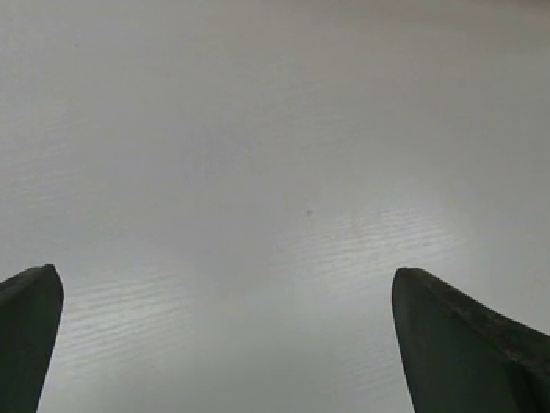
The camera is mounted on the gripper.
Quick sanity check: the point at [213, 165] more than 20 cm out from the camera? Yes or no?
yes
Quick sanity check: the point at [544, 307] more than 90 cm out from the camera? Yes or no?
no
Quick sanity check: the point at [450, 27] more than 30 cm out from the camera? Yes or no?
yes
